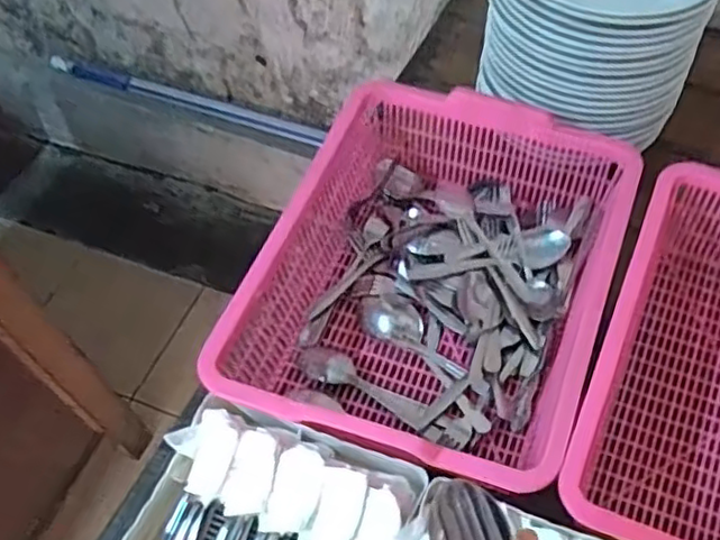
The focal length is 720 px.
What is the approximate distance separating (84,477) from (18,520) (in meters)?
0.173

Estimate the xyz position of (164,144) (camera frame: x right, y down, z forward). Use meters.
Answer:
(-0.495, -0.318, 1.985)

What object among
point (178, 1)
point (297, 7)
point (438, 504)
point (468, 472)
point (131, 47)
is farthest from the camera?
point (131, 47)

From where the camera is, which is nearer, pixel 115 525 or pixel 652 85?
pixel 115 525

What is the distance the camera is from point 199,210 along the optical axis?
6.375 ft

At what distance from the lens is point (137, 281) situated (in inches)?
70.73

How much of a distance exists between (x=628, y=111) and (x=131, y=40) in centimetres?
136.7

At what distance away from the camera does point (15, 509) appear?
1.130 metres

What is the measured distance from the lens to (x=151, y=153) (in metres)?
2.022

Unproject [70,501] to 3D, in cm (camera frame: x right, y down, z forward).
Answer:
(-50.1, 40.9, 129.7)

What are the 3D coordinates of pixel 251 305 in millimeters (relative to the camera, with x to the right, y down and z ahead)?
(-95, 35, 668)

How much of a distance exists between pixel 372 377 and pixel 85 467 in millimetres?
823

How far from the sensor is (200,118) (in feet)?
6.224

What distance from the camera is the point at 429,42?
1.064 meters

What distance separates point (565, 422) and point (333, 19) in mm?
1120

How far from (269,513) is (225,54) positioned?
1337 mm

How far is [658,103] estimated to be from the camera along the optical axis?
797mm

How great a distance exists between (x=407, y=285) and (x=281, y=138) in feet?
3.689

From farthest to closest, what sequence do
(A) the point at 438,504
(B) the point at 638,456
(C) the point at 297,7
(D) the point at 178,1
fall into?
(D) the point at 178,1, (C) the point at 297,7, (B) the point at 638,456, (A) the point at 438,504

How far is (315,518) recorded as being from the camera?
1.964 feet

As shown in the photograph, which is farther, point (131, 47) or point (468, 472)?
point (131, 47)

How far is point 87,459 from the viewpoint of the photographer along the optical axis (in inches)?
51.77
